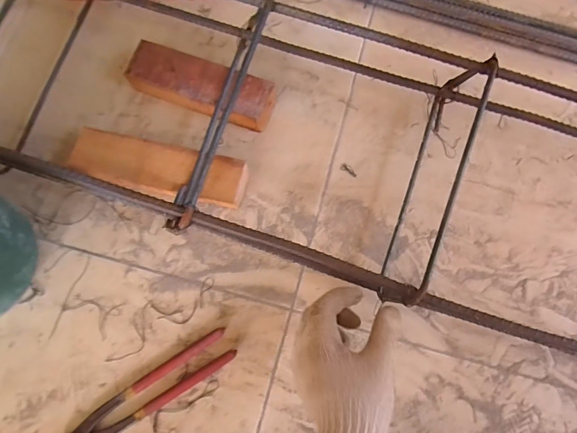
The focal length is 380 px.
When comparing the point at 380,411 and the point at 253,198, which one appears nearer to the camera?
the point at 380,411

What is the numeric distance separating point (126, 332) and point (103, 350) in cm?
3.3

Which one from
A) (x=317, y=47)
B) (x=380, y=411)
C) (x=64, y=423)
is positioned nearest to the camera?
(x=380, y=411)

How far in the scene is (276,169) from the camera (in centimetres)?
52.7

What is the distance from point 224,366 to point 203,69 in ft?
1.272

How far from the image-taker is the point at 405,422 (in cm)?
45.2

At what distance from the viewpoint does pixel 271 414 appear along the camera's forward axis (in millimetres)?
453

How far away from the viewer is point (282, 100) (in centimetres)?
54.9

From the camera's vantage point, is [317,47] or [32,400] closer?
[32,400]

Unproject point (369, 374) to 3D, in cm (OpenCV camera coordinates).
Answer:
(7.3, 14.2, 33.7)

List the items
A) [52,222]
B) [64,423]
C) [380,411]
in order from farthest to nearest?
[52,222] → [64,423] → [380,411]

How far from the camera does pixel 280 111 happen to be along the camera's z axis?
1.794ft

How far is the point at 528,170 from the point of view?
51.9 cm

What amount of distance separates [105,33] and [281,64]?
0.870ft

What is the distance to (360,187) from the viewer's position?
52.1 cm

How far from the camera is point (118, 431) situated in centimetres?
45.6

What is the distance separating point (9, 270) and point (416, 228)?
0.490 m

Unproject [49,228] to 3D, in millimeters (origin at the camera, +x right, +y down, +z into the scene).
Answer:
(-321, 16, 523)

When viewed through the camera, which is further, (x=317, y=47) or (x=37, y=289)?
(x=317, y=47)

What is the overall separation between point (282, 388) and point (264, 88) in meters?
0.390

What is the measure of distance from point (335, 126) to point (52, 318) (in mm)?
454

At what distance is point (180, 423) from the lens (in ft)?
1.508

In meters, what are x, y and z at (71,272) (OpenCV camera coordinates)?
(-0.281, 0.073, 0.503)
